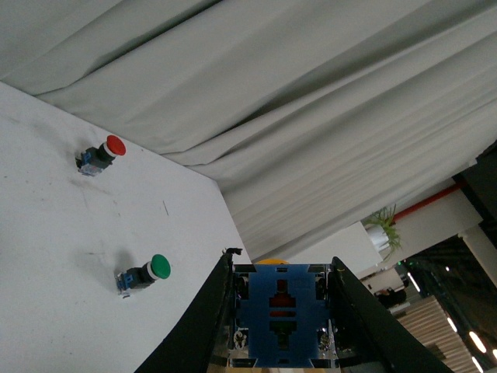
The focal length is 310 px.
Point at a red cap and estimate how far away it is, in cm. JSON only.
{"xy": [116, 145], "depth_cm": 50.1}
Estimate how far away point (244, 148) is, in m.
0.89
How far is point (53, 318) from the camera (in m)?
0.34
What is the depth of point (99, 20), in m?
0.40
